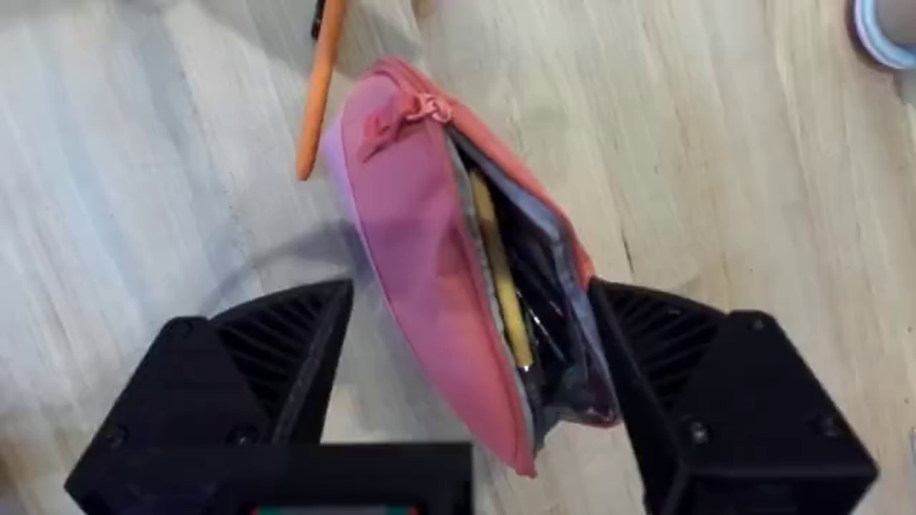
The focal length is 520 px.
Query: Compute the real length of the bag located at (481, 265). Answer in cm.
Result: Maybe 22.3 centimetres.
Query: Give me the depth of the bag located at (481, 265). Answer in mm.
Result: Estimated at 250 millimetres.
